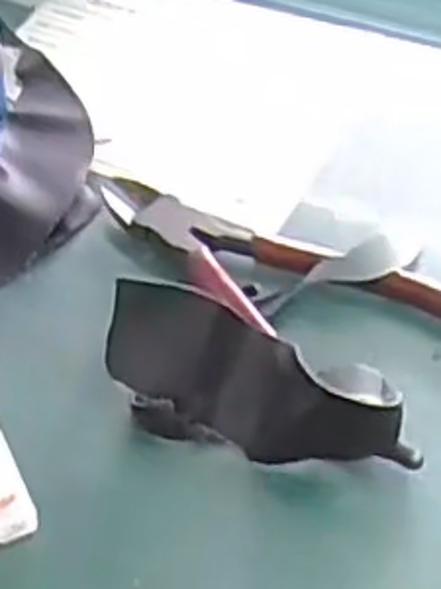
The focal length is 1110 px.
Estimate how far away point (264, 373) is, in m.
0.329
